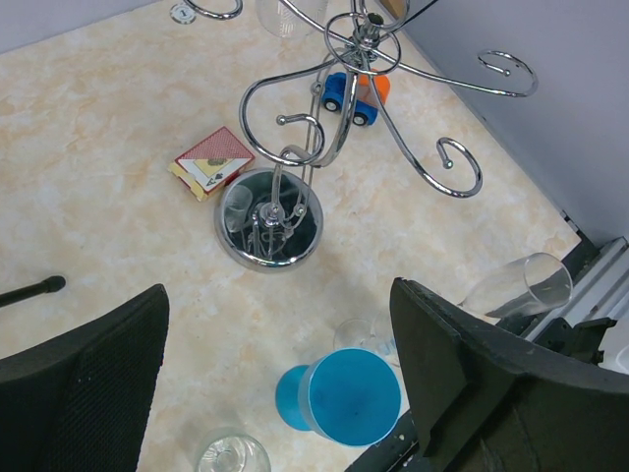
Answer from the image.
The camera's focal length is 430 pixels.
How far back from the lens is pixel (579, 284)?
689mm

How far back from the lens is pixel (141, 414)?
114mm

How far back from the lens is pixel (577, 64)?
665mm

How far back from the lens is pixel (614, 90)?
647mm

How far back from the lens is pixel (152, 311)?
124mm

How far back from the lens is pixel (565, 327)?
651mm

